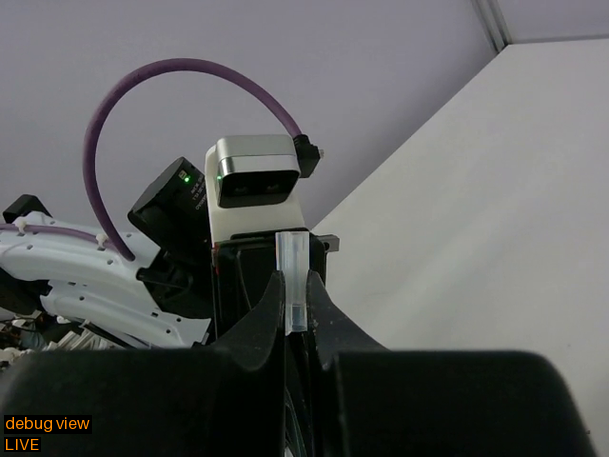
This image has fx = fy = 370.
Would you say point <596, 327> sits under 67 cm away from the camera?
yes
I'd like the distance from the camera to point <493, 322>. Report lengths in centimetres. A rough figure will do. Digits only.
41
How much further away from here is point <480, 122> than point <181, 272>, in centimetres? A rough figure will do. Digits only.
33
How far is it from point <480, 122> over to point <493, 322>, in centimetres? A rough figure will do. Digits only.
39
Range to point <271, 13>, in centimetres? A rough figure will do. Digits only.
64
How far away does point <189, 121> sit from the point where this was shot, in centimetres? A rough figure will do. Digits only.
66
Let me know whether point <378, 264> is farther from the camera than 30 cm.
yes
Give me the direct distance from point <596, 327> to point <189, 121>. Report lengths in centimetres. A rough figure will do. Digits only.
64
